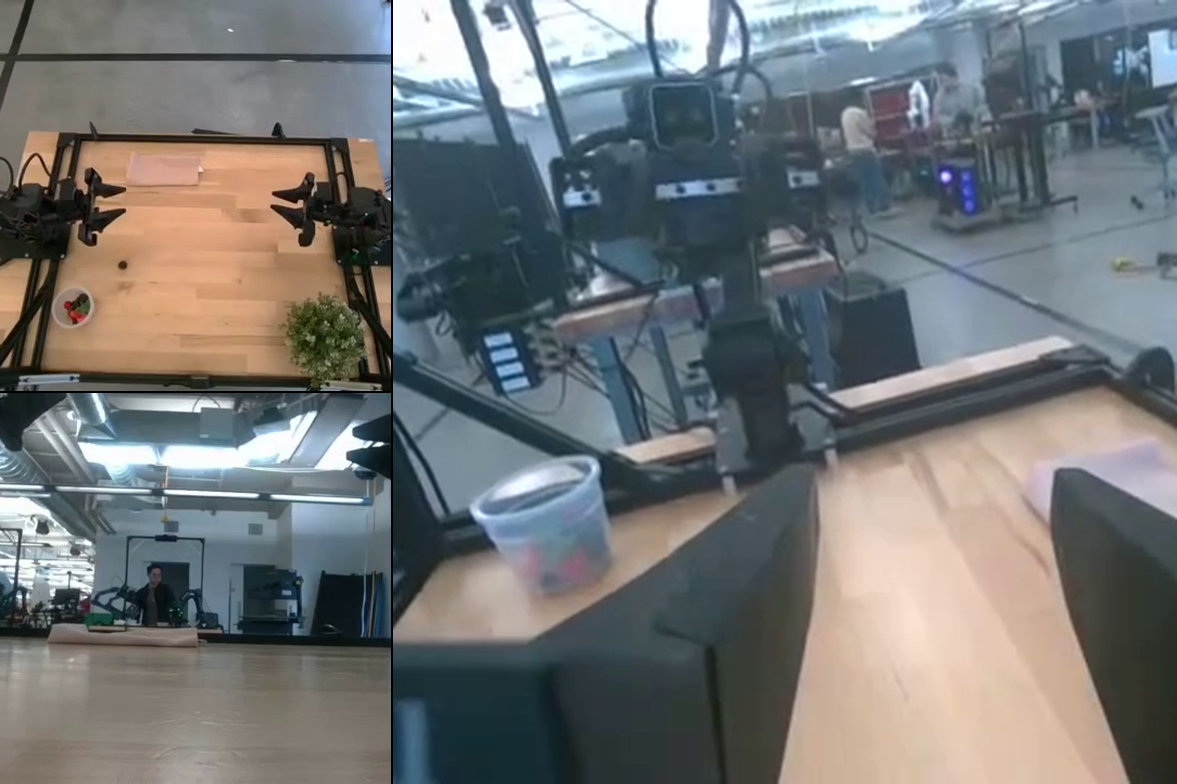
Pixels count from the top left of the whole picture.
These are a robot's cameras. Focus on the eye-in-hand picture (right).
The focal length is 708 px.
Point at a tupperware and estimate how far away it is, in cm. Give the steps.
Pixel: (546, 523)
Endpoints: (529, 467), (566, 591)
Span in the image = √((566 − 529)² + (591 − 467)²) = 129 px
Actual span ≈ 11.2 cm
Distance = focal length × actual span / span in the image = 708 × 11.2 / 129 = 61.5 cm
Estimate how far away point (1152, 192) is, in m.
5.29
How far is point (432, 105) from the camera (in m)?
4.30
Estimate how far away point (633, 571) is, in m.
0.60
